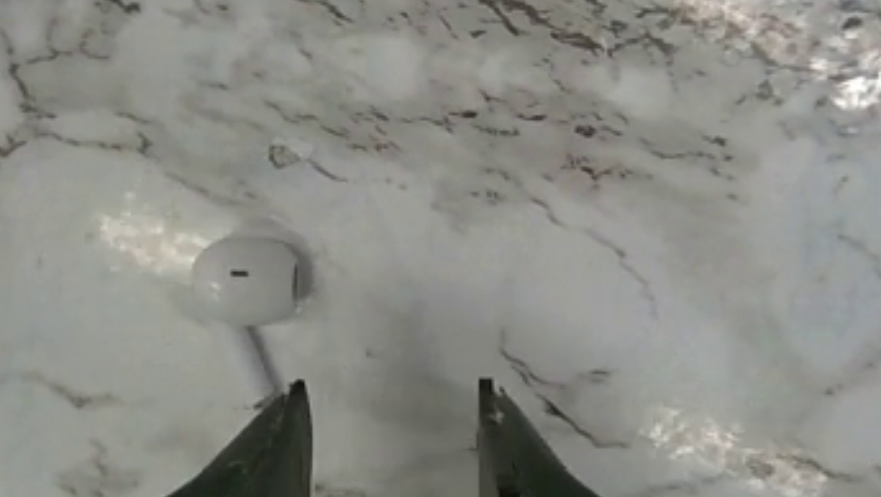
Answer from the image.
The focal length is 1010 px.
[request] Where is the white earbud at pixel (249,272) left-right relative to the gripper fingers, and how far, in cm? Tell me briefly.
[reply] For the white earbud at pixel (249,272): 2.6cm to the left.
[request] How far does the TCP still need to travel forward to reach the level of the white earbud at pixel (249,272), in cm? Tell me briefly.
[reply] 3.6cm more.
